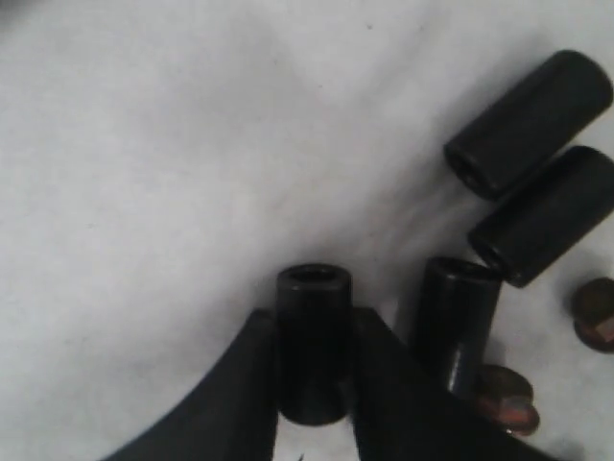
1. I want the one farther from the camera, pixel column 581, row 426 or the loose sleeves @ column 528, row 126.
Pixel column 581, row 426.
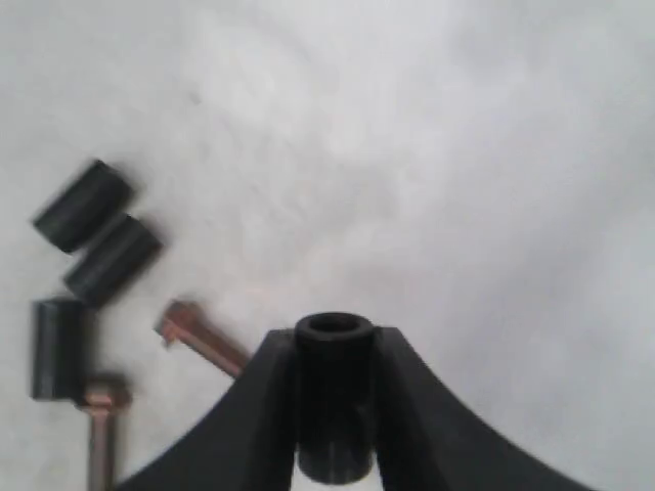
2. I want the one farther from the camera, pixel column 510, row 448 or the black sleeve @ column 334, row 409.
The black sleeve @ column 334, row 409.
